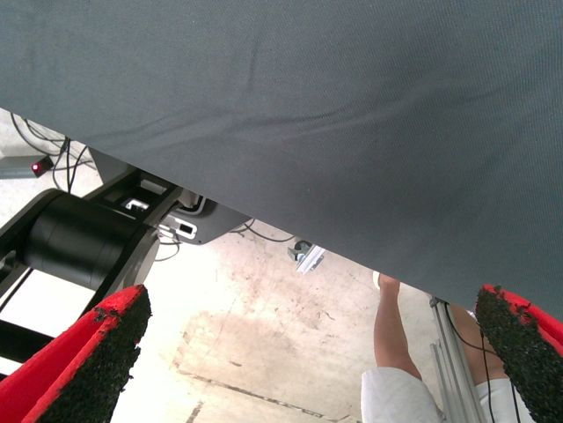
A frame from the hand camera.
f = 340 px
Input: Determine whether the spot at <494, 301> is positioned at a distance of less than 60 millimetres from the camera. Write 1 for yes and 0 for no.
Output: 0
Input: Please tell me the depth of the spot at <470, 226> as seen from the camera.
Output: 213 millimetres
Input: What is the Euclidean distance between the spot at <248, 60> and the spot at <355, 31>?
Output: 55 millimetres
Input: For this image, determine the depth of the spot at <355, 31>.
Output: 160 millimetres
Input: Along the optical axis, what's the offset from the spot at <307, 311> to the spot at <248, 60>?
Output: -1553 millimetres
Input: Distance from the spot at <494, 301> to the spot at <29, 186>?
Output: 1818 millimetres
